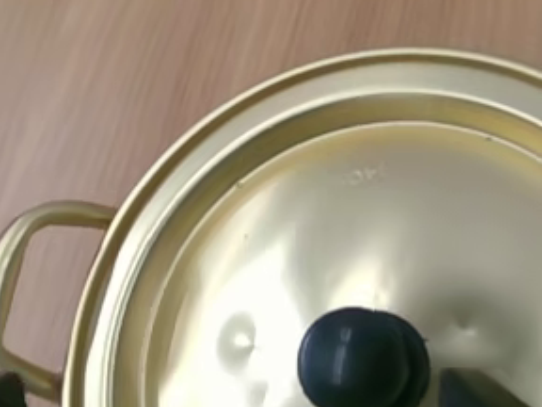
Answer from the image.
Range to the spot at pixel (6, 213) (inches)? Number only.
12.4
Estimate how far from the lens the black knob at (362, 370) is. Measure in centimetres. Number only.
14.7
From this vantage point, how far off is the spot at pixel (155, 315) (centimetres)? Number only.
20.2
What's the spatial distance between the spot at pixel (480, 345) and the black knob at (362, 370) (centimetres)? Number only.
3.7
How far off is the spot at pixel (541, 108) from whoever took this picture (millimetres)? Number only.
181
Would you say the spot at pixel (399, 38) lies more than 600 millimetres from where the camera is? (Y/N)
N
